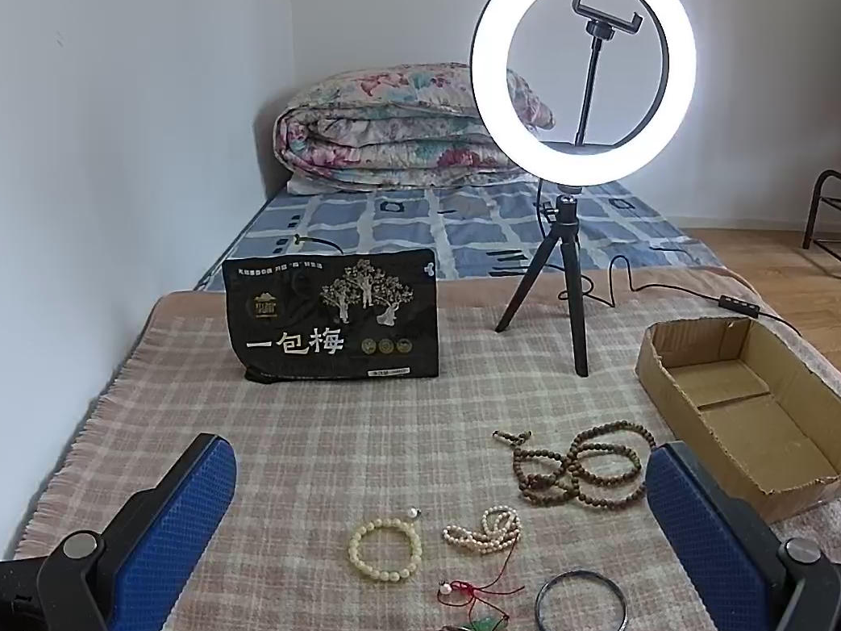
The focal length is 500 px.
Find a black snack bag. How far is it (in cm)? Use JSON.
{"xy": [306, 317], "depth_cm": 53.2}
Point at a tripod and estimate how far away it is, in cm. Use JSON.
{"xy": [565, 226], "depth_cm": 54.7}
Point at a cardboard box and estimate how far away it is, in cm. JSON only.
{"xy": [772, 433], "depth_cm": 42.6}
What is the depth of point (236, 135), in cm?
105.2
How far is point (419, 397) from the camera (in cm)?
53.1
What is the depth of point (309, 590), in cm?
32.0
